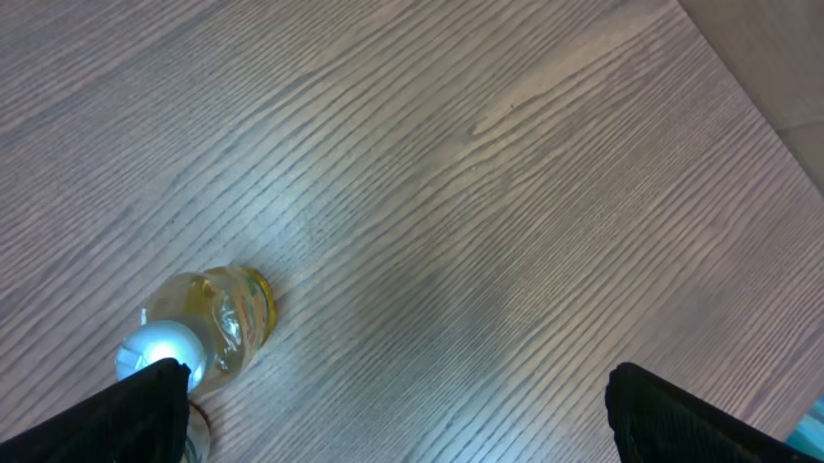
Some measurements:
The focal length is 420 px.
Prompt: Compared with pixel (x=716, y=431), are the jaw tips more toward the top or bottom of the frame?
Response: The jaw tips are nearer the top of the frame than pixel (x=716, y=431).

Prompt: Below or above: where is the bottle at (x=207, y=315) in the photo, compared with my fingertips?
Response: In the photo, the bottle at (x=207, y=315) is above the fingertips.

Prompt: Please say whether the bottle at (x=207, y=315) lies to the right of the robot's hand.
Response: no

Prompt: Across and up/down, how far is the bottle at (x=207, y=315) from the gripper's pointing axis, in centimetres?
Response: The gripper should go 9.1 centimetres left and 4.2 centimetres down.

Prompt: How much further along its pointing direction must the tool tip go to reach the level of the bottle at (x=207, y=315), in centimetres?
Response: 8.2 centimetres from the fingertips.

